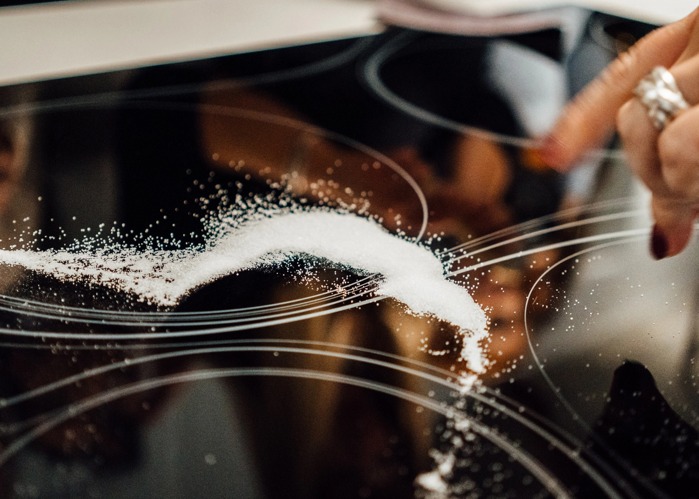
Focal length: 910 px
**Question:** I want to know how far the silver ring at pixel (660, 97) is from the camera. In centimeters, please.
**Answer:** Roughly 30.5 centimeters.

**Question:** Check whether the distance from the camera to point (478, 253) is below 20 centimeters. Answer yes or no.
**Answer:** No.

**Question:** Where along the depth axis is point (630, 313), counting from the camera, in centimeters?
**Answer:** Roughly 31.0 centimeters.

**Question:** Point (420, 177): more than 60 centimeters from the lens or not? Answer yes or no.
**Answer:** No.

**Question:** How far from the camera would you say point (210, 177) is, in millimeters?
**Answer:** Roughly 375 millimeters.

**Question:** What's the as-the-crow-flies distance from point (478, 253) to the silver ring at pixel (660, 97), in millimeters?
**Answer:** Roughly 83 millimeters.

